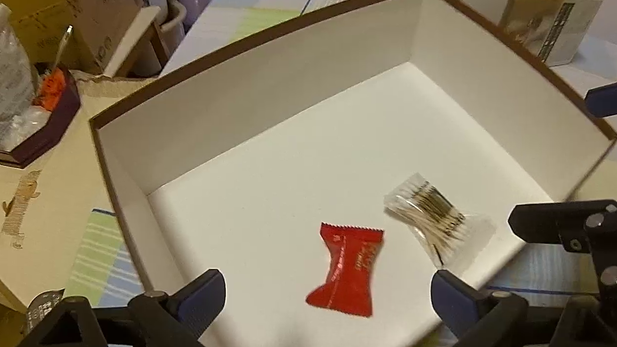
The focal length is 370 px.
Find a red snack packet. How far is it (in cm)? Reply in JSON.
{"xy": [347, 269], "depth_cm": 28.1}
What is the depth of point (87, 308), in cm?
7.8
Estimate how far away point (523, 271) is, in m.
0.295
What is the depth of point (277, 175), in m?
0.341
